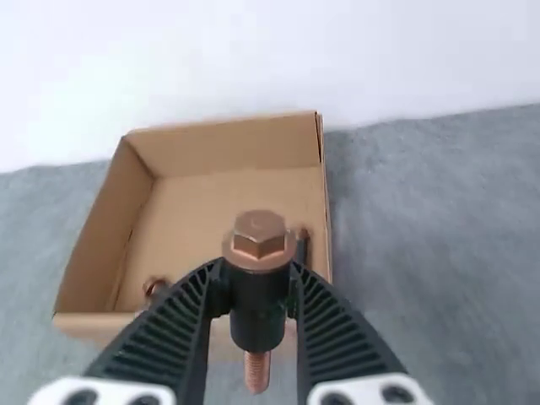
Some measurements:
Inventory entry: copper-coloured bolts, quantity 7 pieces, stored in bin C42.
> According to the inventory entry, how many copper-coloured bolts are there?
7 pieces
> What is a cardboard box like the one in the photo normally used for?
It is used for storing or carrying things.
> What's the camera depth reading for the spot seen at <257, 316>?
0.12 metres
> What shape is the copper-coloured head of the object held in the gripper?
The head is hexagonal, with a round flange below it.
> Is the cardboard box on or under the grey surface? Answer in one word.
On
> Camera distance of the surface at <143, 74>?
0.38 metres
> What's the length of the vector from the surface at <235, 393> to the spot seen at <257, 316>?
0.19 metres
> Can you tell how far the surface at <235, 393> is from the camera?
0.28 metres
